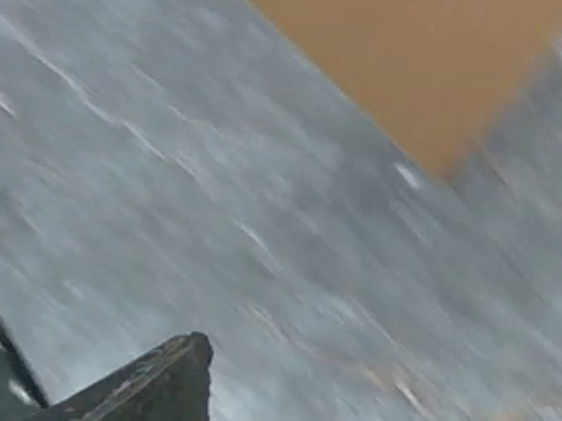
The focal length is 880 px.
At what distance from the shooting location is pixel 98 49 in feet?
1.27

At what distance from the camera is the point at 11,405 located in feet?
1.12

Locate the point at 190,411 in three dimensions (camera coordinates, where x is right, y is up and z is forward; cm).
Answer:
(-1.3, -3.1, 14.0)

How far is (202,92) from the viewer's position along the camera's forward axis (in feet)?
1.23

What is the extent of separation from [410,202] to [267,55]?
0.09m

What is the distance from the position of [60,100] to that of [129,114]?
0.095ft

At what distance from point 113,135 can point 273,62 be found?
71mm

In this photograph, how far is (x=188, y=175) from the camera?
36.5cm

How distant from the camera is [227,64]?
1.243 ft

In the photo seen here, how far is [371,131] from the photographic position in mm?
362

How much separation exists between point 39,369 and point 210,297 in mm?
67

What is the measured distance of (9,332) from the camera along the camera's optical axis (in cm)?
35.5

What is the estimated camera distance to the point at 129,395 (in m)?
0.12

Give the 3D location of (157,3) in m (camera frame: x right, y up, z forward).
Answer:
(-0.049, 0.087, 0.392)

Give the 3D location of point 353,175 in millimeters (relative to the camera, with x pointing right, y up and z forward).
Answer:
(30, 14, 357)

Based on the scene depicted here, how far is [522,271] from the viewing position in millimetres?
334
